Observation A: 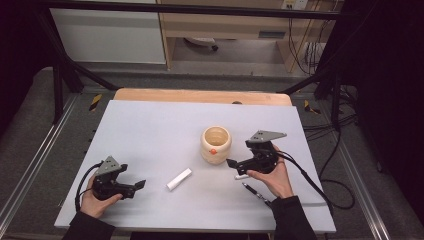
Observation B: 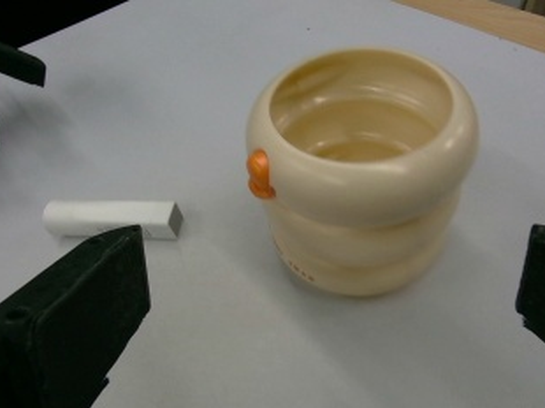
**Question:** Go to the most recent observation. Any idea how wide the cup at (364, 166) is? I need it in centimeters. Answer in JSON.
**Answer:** {"result_cm": 8.7}

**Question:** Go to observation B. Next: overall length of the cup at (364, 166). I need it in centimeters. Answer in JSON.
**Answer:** {"result_cm": 12.5}

